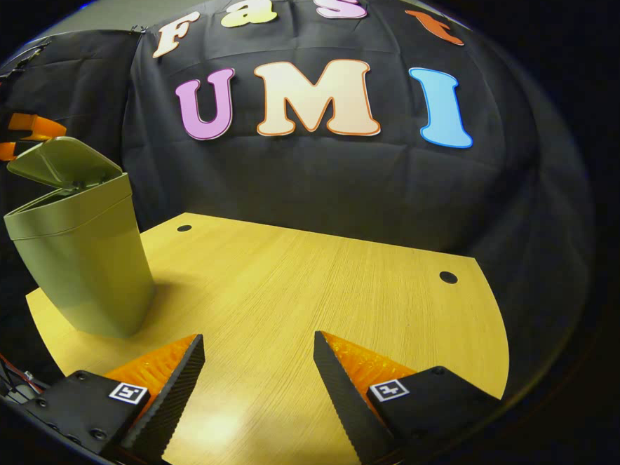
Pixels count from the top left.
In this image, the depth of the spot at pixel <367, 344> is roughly 0.302 metres.
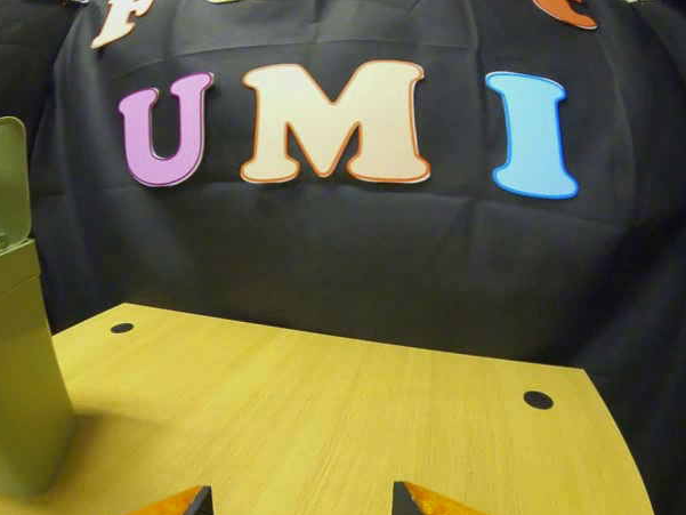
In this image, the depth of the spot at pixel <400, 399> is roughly 0.468 metres.
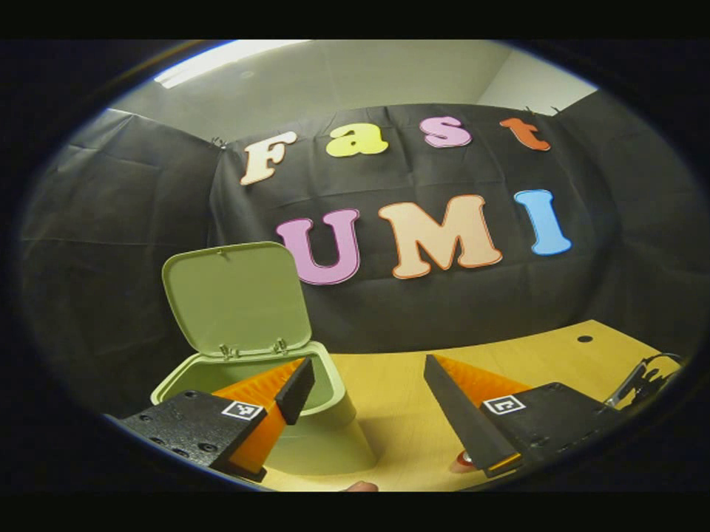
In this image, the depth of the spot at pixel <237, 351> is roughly 0.311 metres.
